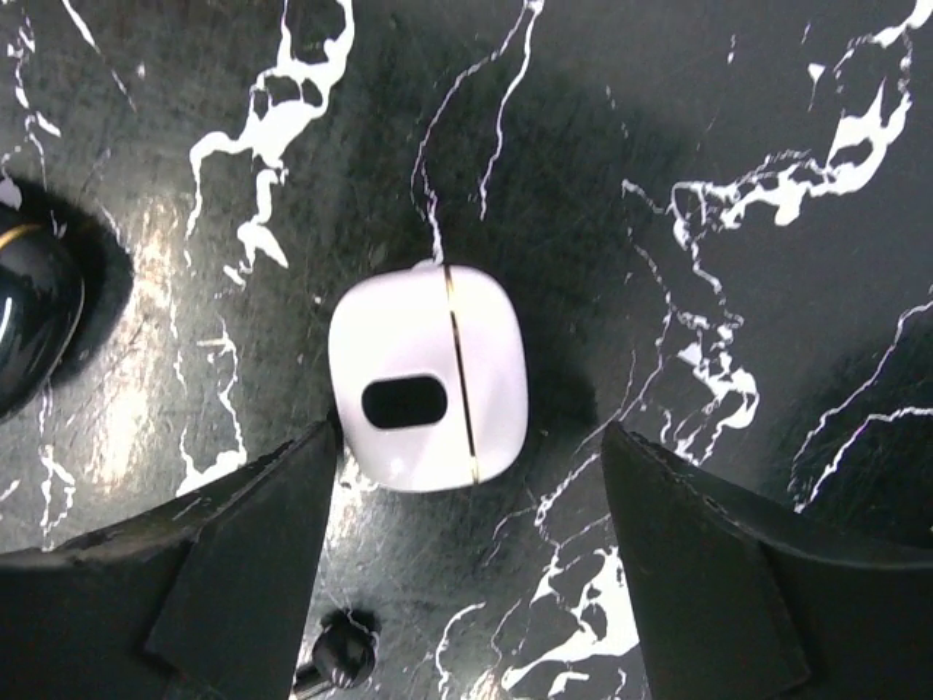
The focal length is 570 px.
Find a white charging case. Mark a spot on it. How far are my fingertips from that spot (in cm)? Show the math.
Where the fingertips would meet: at (465, 430), depth ≈ 14.9 cm
White charging case: at (429, 378), depth ≈ 12.6 cm
Forward = object depth - fingertip depth = 12.6 - 14.9 = -2.3 cm
Right of the fingertips ≈ -0.8 cm
Down from the fingertips ≈ -1.4 cm
Distance = √(forward² + right² + down²) = √((-2.3)² + (-0.8)² + (-1.4)²) = 2.8 cm
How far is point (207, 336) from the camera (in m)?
0.143
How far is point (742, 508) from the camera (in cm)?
8.7
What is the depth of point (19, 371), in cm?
12.4
